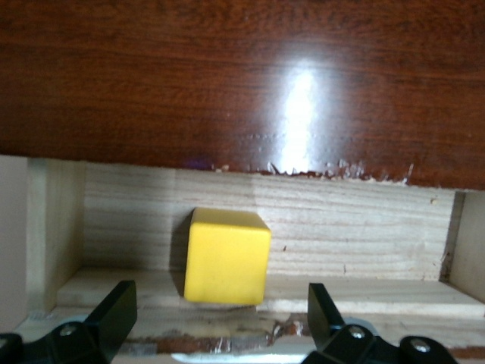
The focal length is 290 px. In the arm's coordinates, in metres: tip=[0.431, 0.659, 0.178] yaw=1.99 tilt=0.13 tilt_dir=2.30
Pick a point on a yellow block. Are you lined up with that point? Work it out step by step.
Yellow block: pixel (228, 240)
Going straight down, the gripper lands at: (223, 279)
Error right in the image ≈ 0.004 m
Error up in the image ≈ 0.023 m
Image right, in the arm's axes = (cos(yaw), sin(yaw)) = (cos(1.99), sin(1.99)) = (-0.407, 0.913)
Image up, in the arm's axes = (-sin(yaw), cos(yaw)) = (-0.913, -0.407)
Move = error right × image right + error up × image up = 0.004 × (-0.407, 0.913) + 0.023 × (-0.913, -0.407) = (-0.023, -0.006) m
Target = tip + move = (0.431, 0.659) + (-0.023, -0.006) = (0.408, 0.653) m
Length of the move = √((-0.023)² + (-0.006)²) = 0.024 m
Lined up (within 0.02 m)? 0.024 ≥ 0.02, so no
